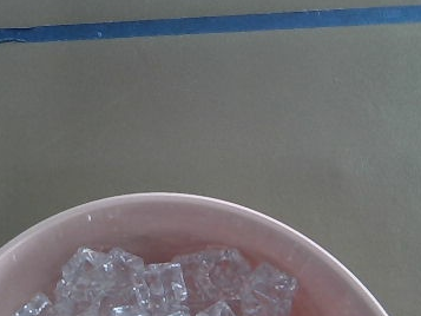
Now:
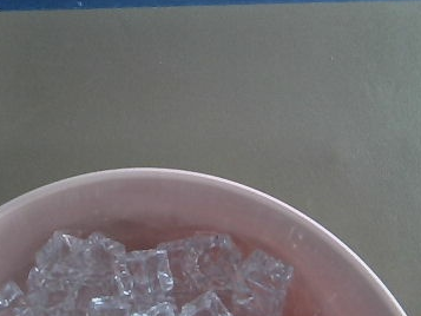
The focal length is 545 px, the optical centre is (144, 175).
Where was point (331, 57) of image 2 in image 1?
[336, 78]
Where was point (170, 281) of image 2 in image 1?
[184, 292]
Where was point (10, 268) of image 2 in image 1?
[39, 280]
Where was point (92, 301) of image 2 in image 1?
[113, 310]
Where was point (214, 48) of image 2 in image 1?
[224, 73]
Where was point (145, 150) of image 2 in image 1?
[162, 169]
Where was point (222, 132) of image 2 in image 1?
[233, 151]
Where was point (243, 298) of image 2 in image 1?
[251, 308]
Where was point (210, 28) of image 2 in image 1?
[221, 54]
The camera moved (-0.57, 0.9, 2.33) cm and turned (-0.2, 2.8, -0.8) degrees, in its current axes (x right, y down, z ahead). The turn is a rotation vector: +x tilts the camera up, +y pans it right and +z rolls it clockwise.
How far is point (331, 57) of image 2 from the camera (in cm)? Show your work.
Same point in image 1: (336, 78)
Lens distortion: small
Without the rotation = (336, 78) rotated by (0.2, -2.8, 0.8) degrees = (308, 80)
Disparity in x = 308 - 331 = -23 px
Pixels from centre = 308 - 144 = 164 px
Depth = (focal length · move right - pixels from centre · move ahead) / disparity = (545 · (-0.57) - 164 · 2.33) / (-23) = (-310.65 - 382.12) / (-23) = -692.77 / (-23) = 30.1 cm
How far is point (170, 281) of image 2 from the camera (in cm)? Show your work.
Same point in image 1: (184, 292)
Lens distortion: small
Without the rotation = (184, 292) rotated by (0.2, -2.8, 0.8) degrees = (156, 290)
Disparity in x = 156 - 170 = -14 px
Pixels from centre = 156 - 144 = 12 px
Depth = (focal length · move right - pixels from centre · move ahead) / disparity = (545 · (-0.57) - 12 · 2.33) / (-14) = (-310.65 - 27.96) / (-14) = -338.61 / (-14) = 24.2 cm
